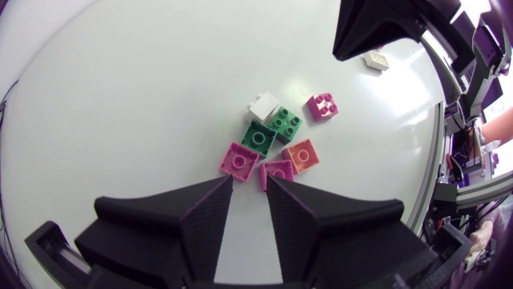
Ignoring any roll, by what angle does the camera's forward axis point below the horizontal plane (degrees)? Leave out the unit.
71

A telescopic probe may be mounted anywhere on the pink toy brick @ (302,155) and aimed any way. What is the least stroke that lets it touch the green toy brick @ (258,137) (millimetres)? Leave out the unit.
15

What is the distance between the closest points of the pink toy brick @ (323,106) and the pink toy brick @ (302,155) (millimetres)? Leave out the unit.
40

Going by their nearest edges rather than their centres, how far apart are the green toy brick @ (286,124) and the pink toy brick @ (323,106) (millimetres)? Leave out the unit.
34

